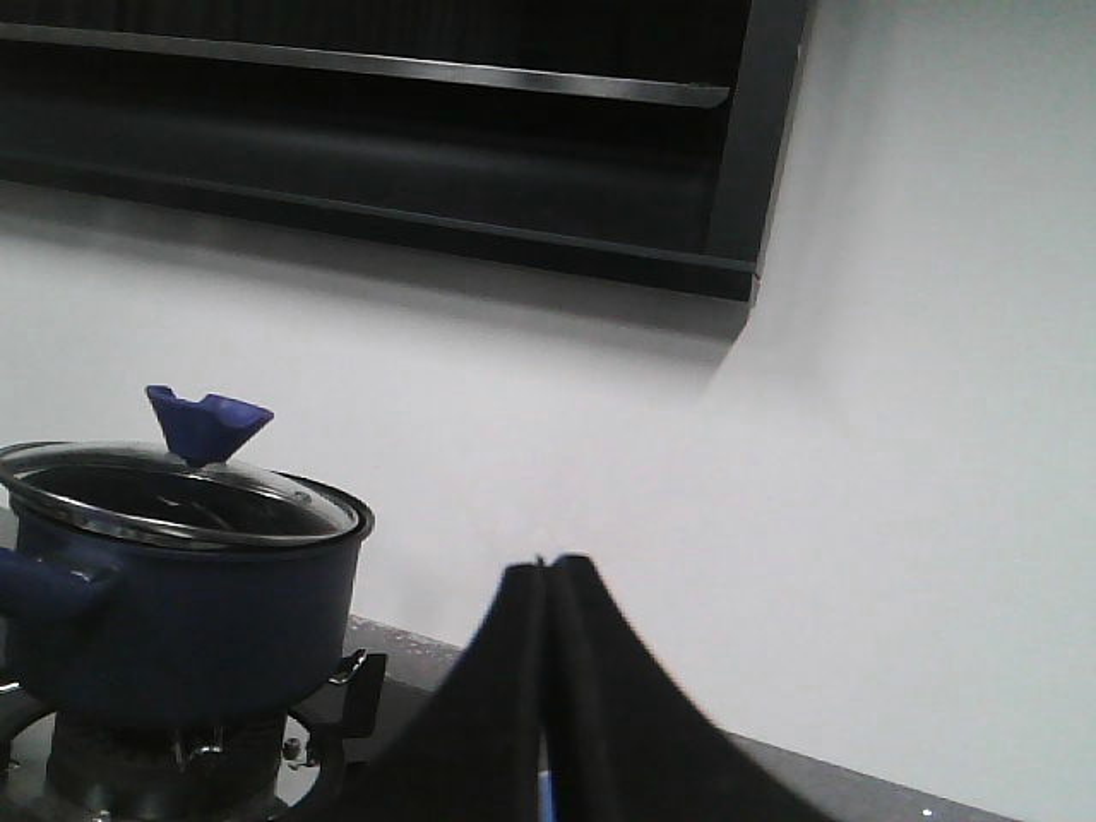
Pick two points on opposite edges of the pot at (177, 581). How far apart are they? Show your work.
Actual size ~ 14.8 cm
Edges: (186, 401), (186, 726)
Size in pixels = 726 - 401 = 325 px
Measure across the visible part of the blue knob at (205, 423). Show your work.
Actual size ~ 3.7 cm
Edges: (198, 467), (210, 394)
Size in pixels = sqrt((210 - 198)**2 + (467 - 394)**2) = 74 px
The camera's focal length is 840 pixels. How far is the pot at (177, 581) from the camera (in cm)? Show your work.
Distance from the camera = focal length * actual size / size in pixels = 840 * 14.8 / 325 = 38.3 cm
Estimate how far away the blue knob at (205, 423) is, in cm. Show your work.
Distance from the camera = focal length * actual size / size in pixels = 840 * 3.7 / 74 = 42.0 cm
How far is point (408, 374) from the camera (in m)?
0.691
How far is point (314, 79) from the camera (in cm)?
67.0
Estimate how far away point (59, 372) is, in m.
0.807
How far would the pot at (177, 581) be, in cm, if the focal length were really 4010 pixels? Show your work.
Distance from the camera = focal length * actual size / size in pixels = 4010 * 14.8 / 325 = 182.6 cm
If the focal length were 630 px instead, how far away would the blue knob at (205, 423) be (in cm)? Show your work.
Distance from the camera = focal length * actual size / size in pixels = 630 * 3.7 / 74 = 31.5 cm
